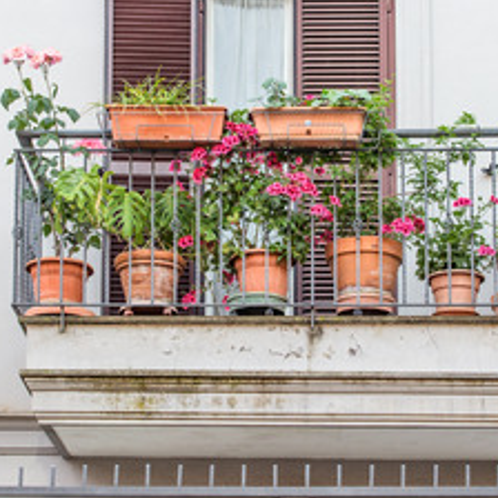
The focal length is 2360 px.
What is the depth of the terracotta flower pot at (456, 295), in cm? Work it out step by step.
Edges: (428, 279), (484, 279)
Real span ~ 27.5 cm
Span in pixels = 484 - 428 = 56 px
Distance = focal length * real span / span in pixels = 2360 * 27.5 / 56 = 1158.9 cm
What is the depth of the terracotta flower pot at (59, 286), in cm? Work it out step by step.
Edges: (26, 269), (93, 269)
Real span ~ 33.4 cm
Span in pixels = 93 - 26 = 67 px
Distance = focal length * real span / span in pixels = 2360 * 33.4 / 67 = 1176.5 cm
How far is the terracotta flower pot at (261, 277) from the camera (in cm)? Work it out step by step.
Edges: (236, 274), (288, 274)
Real span ~ 25.6 cm
Span in pixels = 288 - 236 = 52 px
Distance = focal length * real span / span in pixels = 2360 * 25.6 / 52 = 1161.8 cm
